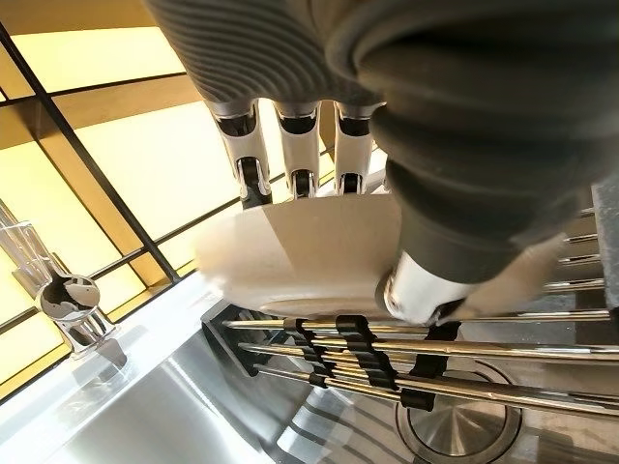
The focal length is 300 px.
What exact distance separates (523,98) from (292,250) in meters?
0.095

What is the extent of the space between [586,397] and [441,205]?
0.156 m

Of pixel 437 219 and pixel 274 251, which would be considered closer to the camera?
pixel 437 219

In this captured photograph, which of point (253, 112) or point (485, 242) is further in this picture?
point (253, 112)

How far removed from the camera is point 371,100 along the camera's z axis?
0.110 metres

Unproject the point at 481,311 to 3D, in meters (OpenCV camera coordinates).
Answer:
(0.076, 0.029, 0.140)

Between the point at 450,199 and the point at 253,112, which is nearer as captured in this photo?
the point at 450,199

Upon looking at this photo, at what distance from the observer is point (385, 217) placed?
109 mm

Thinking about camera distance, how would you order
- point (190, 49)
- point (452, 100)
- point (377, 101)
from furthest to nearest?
1. point (377, 101)
2. point (190, 49)
3. point (452, 100)

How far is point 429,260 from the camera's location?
82 mm

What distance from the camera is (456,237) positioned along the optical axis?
0.067m

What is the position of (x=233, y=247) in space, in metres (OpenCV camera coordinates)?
(-0.039, -0.001, 0.143)

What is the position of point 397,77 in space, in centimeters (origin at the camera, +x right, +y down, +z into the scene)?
(1.4, -3.0, 5.3)

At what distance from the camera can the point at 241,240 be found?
0.142 m

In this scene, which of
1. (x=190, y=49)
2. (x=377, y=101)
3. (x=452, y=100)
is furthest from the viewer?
(x=377, y=101)

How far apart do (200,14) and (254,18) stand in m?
0.012

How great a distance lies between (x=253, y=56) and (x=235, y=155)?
0.070 meters

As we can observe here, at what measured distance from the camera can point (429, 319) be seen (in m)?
0.108

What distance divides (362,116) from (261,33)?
71 millimetres

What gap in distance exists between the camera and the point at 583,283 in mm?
185

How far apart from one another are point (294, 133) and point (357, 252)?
6.8 cm

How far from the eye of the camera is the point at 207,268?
146 mm

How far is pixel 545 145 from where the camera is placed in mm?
50
